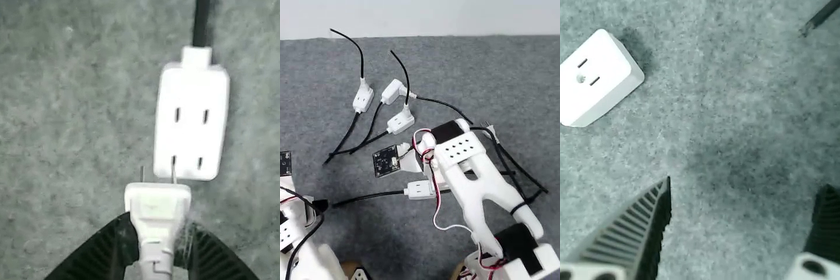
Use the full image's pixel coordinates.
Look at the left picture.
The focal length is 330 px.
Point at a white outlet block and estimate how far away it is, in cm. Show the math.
Location: (192, 129)
Edge pixels: (186, 178), (196, 47)
Span in the image = sqrt((196 - 186)**2 + (178 - 47)**2) = 131 px
Real span ~ 6.2 cm
Depth = focal length * real span / span in the image = 330 * 6.2 / 131 = 15.6 cm
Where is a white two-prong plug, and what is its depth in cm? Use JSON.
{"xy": [158, 211], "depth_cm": 12.3}
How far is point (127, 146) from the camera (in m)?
0.18
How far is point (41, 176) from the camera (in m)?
0.19
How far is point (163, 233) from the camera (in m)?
0.12
